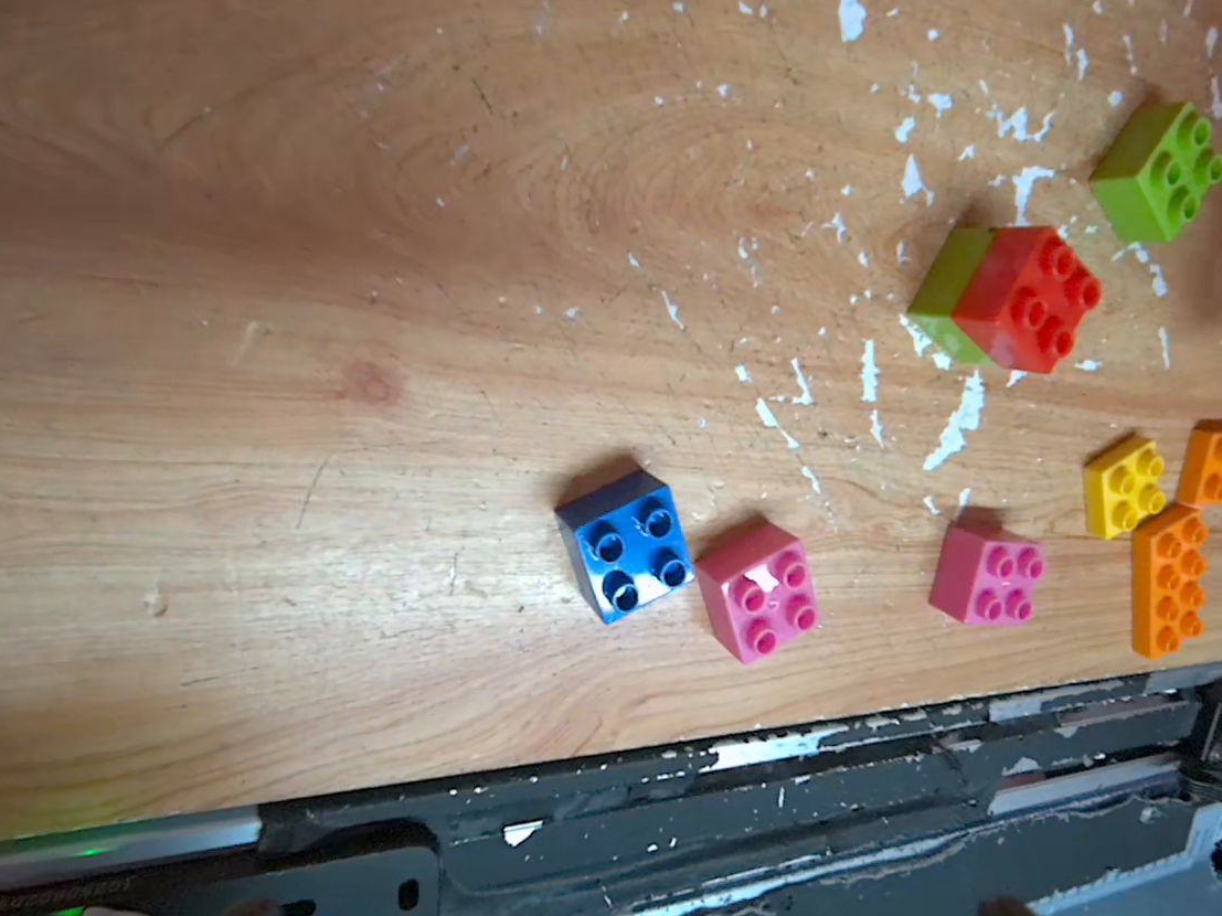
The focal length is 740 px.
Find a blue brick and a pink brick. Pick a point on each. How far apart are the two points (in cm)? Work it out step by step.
Blue brick: at (624, 533), depth ≈ 21.8 cm
Pink brick: at (756, 575), depth ≈ 24.1 cm
Offset in the image plane ≈ 4.5 cm
Depth offset = 24.1 - 21.8 = 2.3 cm
Total distance = √(offset in the image plane² + depth offset²) = √(4.5² + 2.3²) = 5.1 cm
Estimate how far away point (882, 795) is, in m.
0.327
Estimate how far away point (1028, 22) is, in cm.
25.0
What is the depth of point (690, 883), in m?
0.293
